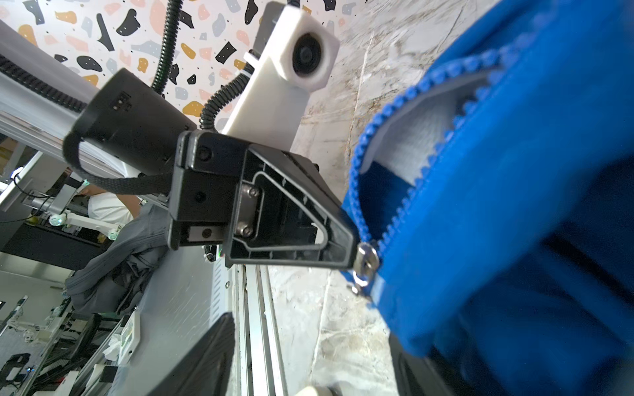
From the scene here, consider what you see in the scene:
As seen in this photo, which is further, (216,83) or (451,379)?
(216,83)

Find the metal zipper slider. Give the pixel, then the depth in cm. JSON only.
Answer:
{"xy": [365, 261], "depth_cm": 8.3}

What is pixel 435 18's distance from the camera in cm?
30.2

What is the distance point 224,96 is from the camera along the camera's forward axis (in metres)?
0.16

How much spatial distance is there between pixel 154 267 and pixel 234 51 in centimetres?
59.7

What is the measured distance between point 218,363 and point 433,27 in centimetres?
39.6

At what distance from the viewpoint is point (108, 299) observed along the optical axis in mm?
594

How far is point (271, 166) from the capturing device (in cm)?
11.6

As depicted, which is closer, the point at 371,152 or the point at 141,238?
the point at 371,152

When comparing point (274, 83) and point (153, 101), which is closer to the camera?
point (274, 83)

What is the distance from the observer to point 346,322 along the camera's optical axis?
185 mm

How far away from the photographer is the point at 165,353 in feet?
1.23

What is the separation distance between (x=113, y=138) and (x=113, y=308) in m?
0.70

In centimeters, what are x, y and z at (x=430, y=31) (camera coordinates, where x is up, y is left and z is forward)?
(20.7, -15.8, 29.8)

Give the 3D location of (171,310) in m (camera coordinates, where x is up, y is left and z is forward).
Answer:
(-0.212, 0.279, 0.440)

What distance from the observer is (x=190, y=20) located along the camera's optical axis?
50.8 centimetres

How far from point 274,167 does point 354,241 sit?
0.179 feet

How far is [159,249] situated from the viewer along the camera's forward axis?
0.64 metres
